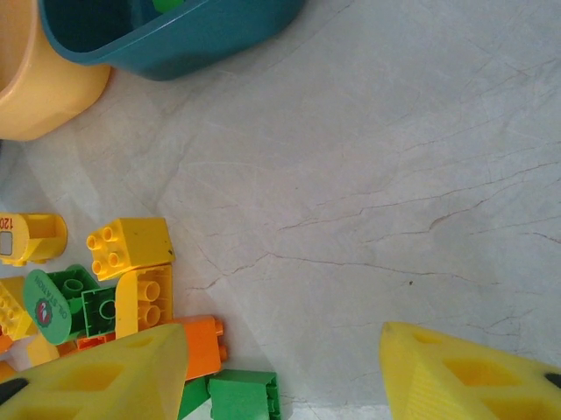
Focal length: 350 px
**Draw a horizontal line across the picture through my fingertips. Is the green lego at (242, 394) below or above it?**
Below.

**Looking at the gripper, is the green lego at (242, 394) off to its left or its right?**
Left.

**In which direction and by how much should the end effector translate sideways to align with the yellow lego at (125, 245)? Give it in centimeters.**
Left by 9 centimeters.

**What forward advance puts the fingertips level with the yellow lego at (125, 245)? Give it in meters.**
About 0.11 meters.

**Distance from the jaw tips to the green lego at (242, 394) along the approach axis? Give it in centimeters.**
About 6 centimeters.

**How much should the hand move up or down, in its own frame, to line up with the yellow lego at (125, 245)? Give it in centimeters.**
Down by 4 centimeters.

